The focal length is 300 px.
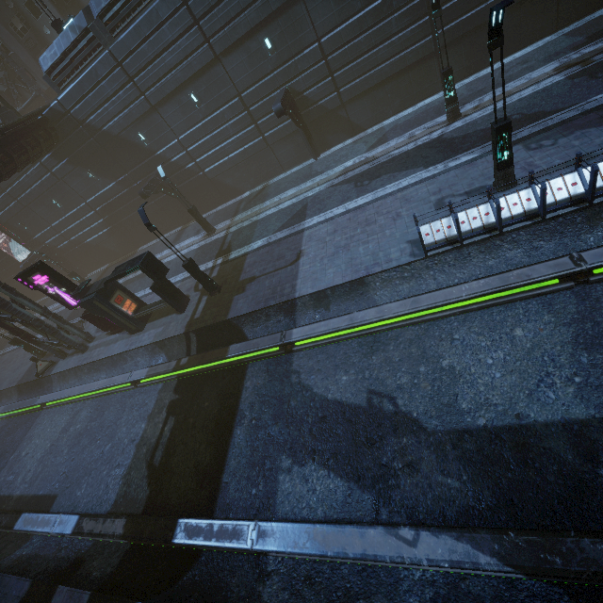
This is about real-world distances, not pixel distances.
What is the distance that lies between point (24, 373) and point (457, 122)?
35367 millimetres

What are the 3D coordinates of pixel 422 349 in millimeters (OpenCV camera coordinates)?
(4056, 1594, 10102)

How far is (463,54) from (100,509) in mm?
30195

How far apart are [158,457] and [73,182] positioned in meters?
26.1

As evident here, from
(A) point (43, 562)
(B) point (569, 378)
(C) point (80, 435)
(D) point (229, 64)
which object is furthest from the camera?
(D) point (229, 64)

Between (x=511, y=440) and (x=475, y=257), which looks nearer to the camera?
(x=511, y=440)

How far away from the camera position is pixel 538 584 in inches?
229

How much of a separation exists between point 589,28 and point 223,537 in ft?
91.0

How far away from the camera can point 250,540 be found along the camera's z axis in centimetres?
825

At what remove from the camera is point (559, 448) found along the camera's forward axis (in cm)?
692

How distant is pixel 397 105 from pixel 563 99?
9891mm

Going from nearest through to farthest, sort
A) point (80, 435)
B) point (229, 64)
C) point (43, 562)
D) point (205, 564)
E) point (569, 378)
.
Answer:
1. point (569, 378)
2. point (205, 564)
3. point (43, 562)
4. point (80, 435)
5. point (229, 64)

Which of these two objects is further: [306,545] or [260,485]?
[260,485]

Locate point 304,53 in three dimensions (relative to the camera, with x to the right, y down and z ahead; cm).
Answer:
(20, -1522, 1848)

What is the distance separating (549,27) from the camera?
16.9 m

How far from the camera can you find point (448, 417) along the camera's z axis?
27.7 ft

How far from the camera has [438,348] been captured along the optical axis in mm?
9852

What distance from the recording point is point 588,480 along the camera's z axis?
639 cm

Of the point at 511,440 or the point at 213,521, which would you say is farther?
the point at 213,521

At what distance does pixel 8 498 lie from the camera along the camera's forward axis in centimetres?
1638

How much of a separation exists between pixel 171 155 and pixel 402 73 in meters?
17.6

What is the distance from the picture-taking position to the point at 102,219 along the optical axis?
29.1 metres

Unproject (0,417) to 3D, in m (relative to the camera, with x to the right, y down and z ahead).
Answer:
(-23.42, 9.05, 23.45)
